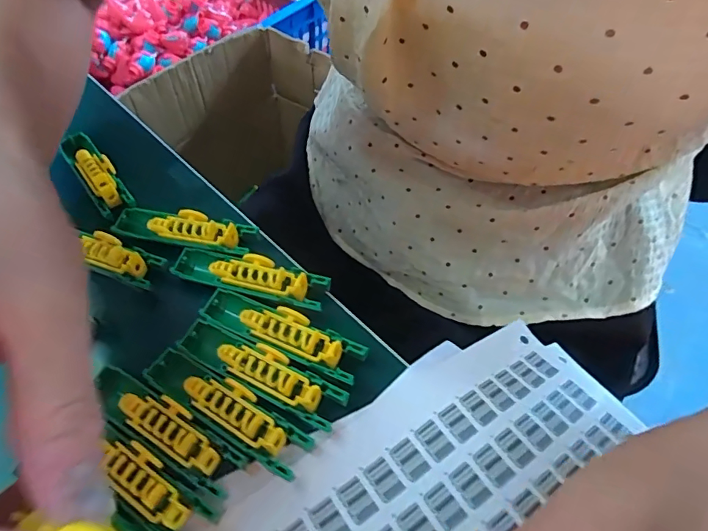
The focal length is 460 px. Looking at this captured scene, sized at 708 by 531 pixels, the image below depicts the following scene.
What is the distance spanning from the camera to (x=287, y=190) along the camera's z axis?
1.474 feet

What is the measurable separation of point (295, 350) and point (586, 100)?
167mm

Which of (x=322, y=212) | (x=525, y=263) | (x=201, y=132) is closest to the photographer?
(x=525, y=263)

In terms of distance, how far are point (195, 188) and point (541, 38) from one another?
0.190m

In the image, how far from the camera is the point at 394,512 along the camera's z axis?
175 mm

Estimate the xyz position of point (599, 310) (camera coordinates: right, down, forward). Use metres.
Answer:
(0.180, 0.034, 0.360)

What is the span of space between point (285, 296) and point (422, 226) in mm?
156

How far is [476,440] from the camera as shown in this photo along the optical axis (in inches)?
7.63

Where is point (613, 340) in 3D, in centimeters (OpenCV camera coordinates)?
(20.3, 5.9, 38.3)

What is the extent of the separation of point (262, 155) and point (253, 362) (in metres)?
0.881

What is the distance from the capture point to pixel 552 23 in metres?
0.190

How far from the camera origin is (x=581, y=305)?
36.3 cm

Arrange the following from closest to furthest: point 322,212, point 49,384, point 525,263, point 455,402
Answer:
1. point 49,384
2. point 455,402
3. point 525,263
4. point 322,212

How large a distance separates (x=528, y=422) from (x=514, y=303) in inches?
6.56

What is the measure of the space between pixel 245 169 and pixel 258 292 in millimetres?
832

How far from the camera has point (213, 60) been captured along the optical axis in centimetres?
82.8

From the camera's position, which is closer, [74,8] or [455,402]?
[455,402]

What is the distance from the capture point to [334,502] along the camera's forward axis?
177 millimetres

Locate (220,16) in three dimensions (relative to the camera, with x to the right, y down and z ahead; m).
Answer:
(-0.327, -0.606, 1.090)

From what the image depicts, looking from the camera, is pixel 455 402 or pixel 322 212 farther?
pixel 322 212

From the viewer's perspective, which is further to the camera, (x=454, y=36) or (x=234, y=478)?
(x=454, y=36)

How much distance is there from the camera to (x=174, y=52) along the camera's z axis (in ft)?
3.274

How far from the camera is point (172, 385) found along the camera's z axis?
0.632 feet
